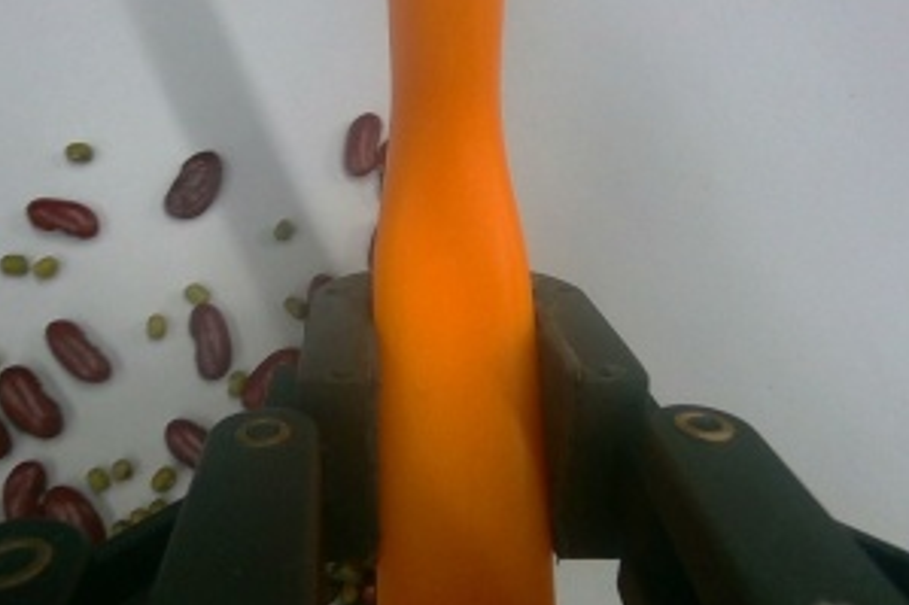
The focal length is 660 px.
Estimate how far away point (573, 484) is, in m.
0.076
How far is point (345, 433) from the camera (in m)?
0.074
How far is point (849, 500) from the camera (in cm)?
16.7
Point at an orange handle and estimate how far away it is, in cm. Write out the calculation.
Position in the image: (463, 557)
Opposite edges: (378, 338), (533, 336)
Apparent size = √((533 - 378)² + (338 - 336)²) = 155 px
True size ≈ 1.8 cm
Depth = focal length · true size / apparent size = 660 · 1.8 / 155 = 7.7 cm
